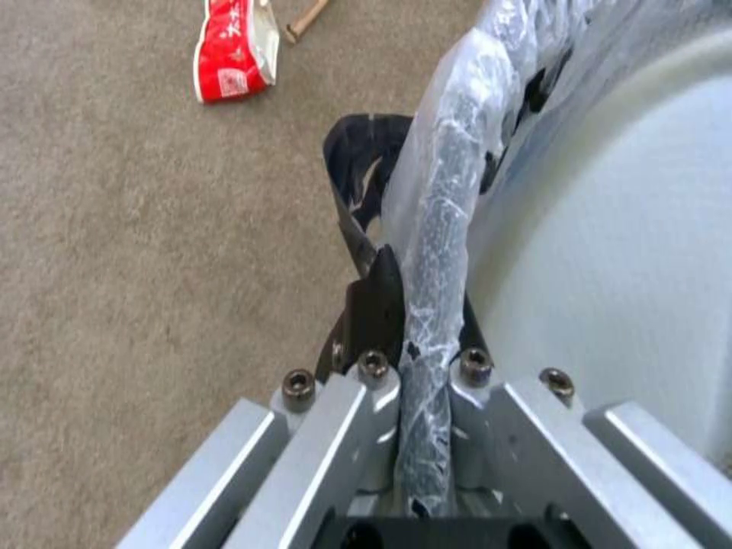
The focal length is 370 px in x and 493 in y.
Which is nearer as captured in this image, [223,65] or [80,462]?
[80,462]

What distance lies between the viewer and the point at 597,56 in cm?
13.4

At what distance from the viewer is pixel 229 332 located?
411 millimetres

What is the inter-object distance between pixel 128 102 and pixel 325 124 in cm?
25.7

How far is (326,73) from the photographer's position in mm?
553

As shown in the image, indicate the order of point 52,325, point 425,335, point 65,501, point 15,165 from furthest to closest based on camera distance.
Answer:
point 15,165 > point 52,325 > point 65,501 > point 425,335

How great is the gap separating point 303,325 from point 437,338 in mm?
341

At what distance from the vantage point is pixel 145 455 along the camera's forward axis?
1.180 ft

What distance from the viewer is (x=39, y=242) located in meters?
0.41

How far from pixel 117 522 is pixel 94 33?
0.47 metres

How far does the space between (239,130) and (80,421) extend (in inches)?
12.05

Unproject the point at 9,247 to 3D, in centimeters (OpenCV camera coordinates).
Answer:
(-38.8, -2.4, 39.8)

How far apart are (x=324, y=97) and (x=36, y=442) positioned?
0.44 m

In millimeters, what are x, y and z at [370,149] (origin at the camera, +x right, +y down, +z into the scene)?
(1, -42, 165)

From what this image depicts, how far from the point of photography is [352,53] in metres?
0.57

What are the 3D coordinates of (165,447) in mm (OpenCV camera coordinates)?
(-200, 126, 365)

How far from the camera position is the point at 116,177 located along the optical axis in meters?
0.45

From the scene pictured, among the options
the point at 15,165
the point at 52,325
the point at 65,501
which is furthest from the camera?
the point at 15,165

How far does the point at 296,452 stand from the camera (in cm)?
7.1

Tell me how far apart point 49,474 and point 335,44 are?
20.83 inches

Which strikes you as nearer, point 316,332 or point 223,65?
point 316,332

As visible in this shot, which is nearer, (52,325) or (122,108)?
(52,325)

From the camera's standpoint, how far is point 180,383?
38.6 centimetres
